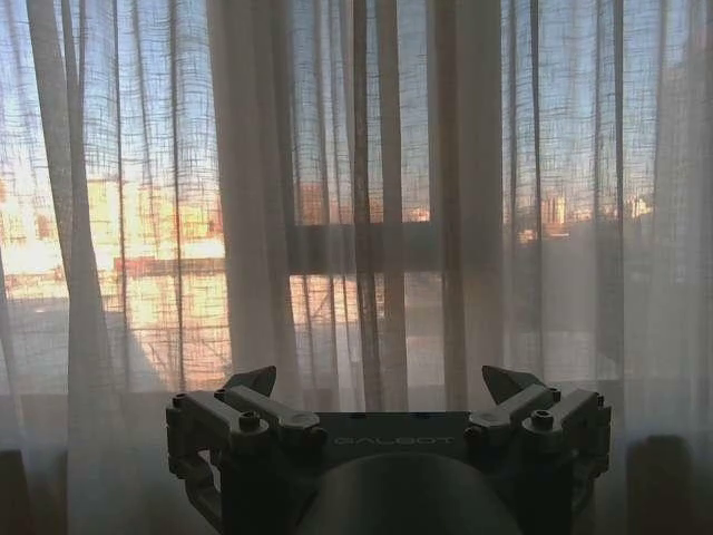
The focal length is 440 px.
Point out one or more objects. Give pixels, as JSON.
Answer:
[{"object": "dark window frame bar", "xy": [344, 247]}]

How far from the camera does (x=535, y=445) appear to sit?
107 millimetres
